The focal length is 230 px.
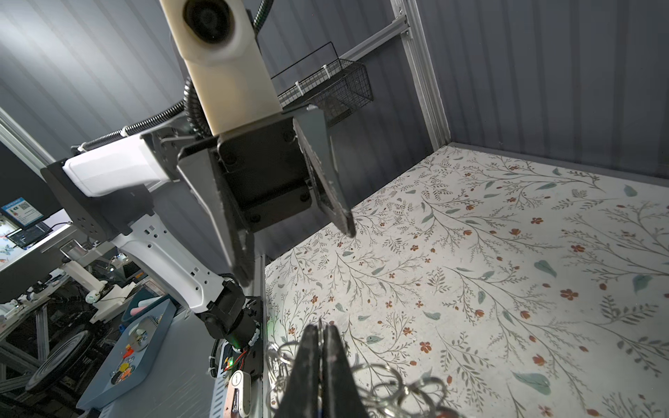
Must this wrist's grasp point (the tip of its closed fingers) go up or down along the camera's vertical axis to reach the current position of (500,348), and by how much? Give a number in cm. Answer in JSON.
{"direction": "down", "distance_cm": 12.8}

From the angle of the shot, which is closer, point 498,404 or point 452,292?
point 498,404

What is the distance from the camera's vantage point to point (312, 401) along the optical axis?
0.194ft

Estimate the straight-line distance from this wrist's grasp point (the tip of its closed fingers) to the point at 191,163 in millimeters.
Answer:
112

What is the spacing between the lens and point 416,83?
762mm

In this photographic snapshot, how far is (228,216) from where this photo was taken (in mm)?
114

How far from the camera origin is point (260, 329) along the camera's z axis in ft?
1.795

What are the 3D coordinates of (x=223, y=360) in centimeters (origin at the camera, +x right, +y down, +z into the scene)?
(-22.4, 33.3, 53.1)

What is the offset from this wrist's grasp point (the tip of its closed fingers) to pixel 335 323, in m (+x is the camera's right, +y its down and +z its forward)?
(0.026, 0.171, 0.370)

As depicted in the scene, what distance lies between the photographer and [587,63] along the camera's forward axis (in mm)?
400

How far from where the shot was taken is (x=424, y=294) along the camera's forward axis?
41.7 cm

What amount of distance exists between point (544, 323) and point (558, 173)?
32.3 centimetres

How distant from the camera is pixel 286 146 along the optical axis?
0.162 m

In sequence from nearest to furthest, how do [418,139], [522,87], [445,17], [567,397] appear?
[567,397] → [522,87] → [445,17] → [418,139]

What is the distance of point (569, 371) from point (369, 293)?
28.2 centimetres

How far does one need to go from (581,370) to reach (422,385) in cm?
17.3

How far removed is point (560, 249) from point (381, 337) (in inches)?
12.17

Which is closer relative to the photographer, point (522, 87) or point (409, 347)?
point (409, 347)

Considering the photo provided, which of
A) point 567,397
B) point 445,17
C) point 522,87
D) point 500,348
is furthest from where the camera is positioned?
point 445,17

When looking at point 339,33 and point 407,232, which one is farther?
point 339,33

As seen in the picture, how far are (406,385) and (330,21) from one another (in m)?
0.785

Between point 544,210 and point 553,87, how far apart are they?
9.24 inches

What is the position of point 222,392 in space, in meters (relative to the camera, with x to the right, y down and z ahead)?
(-0.197, 0.352, 0.465)

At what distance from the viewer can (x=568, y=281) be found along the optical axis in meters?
0.327

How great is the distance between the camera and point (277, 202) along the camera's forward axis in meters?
0.174

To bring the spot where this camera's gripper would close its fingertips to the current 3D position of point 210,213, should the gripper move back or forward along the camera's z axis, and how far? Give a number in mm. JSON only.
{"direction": "forward", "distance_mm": 18}

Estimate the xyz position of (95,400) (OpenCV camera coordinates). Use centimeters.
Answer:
(-58.9, 48.2, 61.0)
